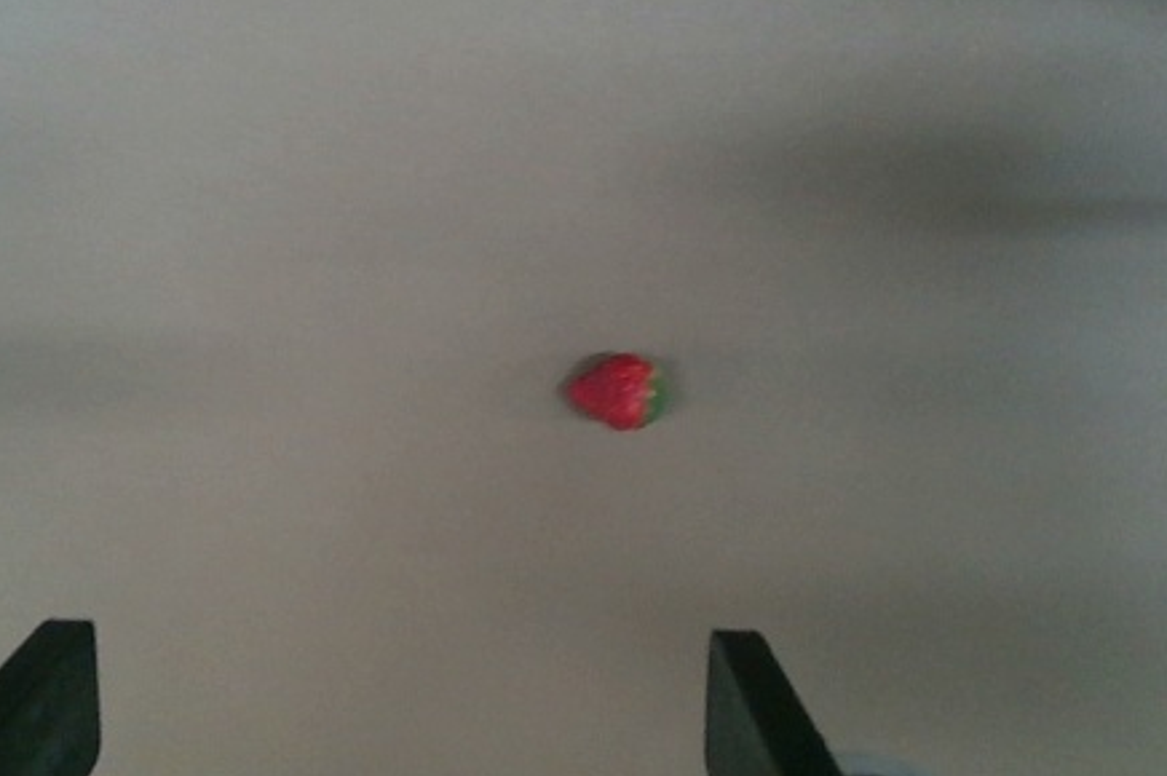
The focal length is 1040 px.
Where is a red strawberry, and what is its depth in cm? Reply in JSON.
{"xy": [616, 389], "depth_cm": 42.4}
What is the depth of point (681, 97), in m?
0.414
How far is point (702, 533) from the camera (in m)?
0.466
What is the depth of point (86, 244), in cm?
41.9
